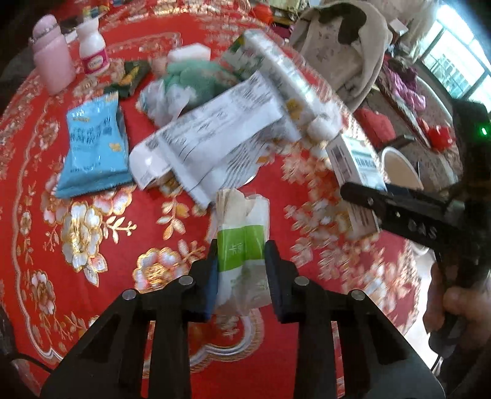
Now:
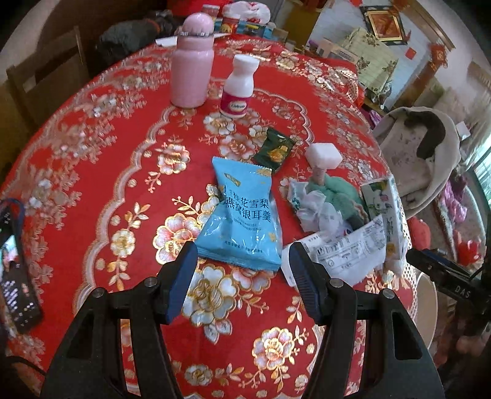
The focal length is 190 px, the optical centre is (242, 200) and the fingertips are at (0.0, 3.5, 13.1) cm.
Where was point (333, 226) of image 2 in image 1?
[180, 103]
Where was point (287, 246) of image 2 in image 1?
[133, 149]
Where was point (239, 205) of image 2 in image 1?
[83, 135]
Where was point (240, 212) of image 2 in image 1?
[83, 141]
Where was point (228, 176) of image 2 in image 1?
[76, 118]
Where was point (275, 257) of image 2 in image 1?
[118, 165]
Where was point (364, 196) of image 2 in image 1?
[231, 65]
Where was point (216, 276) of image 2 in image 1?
[82, 212]
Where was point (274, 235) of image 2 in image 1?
[119, 145]
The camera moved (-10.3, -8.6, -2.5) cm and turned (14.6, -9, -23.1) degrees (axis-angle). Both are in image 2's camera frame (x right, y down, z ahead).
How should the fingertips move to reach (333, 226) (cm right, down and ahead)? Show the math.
Match in image 1: (180, 103)
Lens distortion: too large to triangulate
Depth by eye ~ 19.7 cm
Right of the camera ~ 10.3 cm
Down from the camera ~ 2.9 cm
Offset = (right, down, depth) - fingertips = (10.3, 2.9, 19.7) - (0.0, 3.5, 13.1) = (10.3, -0.6, 6.6) cm
Between the fingers? no
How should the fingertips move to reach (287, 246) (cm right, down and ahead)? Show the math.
Match in image 1: (133, 149)
Lens distortion: too large to triangulate
Depth by eye ~ 19.9 cm
Right of the camera ~ 4.8 cm
Down from the camera ~ 5.0 cm
Offset = (right, down, depth) - fingertips = (4.8, 5.0, 19.9) - (0.0, 3.5, 13.1) = (4.8, 1.5, 6.8) cm
Between the fingers? no
